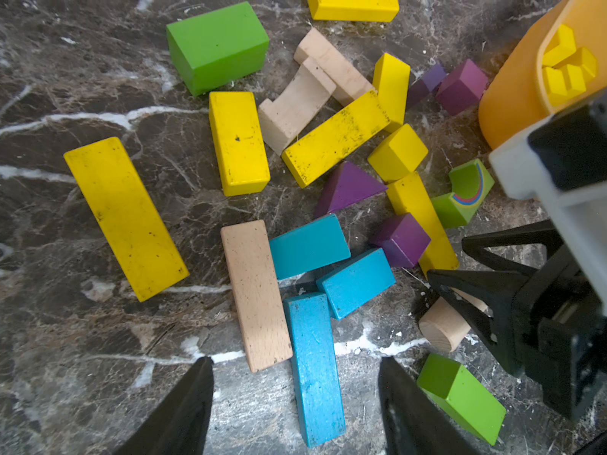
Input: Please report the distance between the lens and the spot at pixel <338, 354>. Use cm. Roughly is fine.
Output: 20 cm.
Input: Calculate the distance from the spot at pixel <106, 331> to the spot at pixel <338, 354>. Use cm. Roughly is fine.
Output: 16 cm.
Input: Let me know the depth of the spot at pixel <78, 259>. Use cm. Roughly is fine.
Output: 15 cm.
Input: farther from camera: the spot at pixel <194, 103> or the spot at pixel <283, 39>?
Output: The spot at pixel <283, 39>.
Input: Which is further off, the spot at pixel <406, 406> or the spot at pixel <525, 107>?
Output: The spot at pixel <525, 107>.
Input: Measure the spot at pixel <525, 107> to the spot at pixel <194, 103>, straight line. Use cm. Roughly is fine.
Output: 29 cm.
